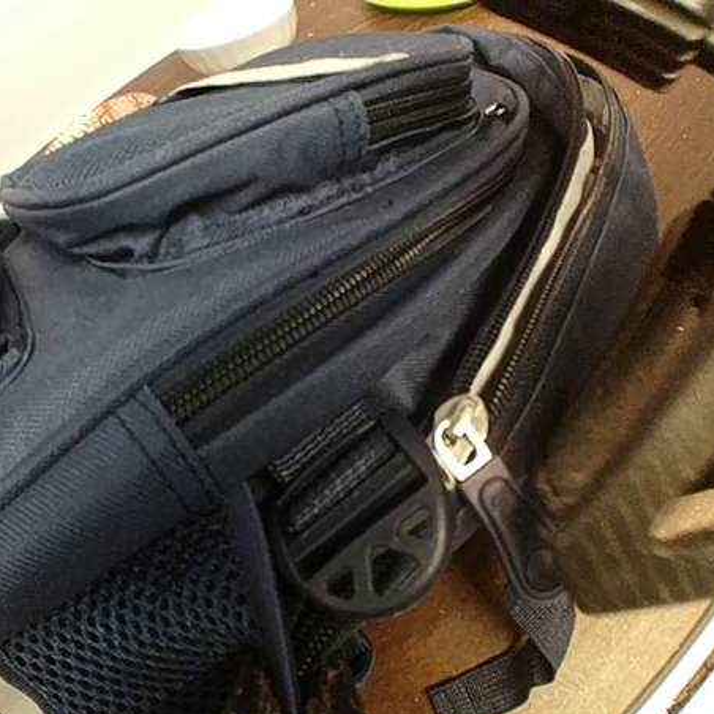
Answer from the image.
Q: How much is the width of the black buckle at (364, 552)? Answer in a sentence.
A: The width across the black buckle at (364, 552) works out to 1.2 inches.
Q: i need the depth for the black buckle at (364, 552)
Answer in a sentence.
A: The estimated depth of the black buckle at (364, 552) from the camera is 3.3 inches.
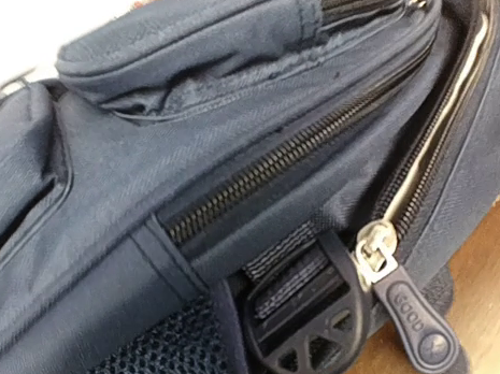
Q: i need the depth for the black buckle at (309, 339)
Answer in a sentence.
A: The estimated depth of the black buckle at (309, 339) from the camera is 3.3 inches.
